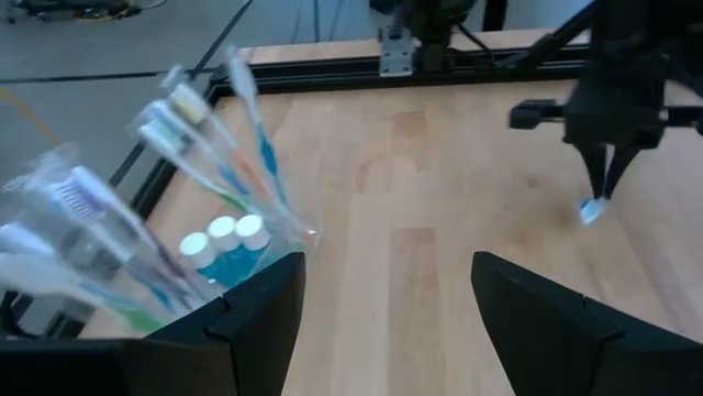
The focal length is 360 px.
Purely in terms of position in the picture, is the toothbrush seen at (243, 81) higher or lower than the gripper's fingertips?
higher

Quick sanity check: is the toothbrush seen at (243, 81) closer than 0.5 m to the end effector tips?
yes

